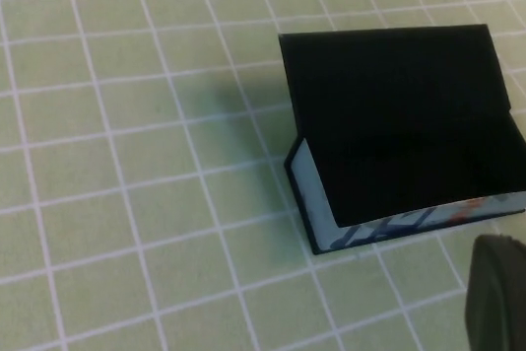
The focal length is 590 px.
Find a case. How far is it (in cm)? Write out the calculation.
Pixel: (406, 120)
Edges: (386, 29), (428, 229)
Size in the image = √((428 − 386)² + (229 − 29)²) = 204 px
Actual size ≈ 13.5 cm
Distance = focal length × actual size / size in the image = 590 × 13.5 / 204 = 39.0 cm
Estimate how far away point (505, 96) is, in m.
0.412
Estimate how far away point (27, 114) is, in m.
0.368
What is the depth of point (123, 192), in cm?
35.6
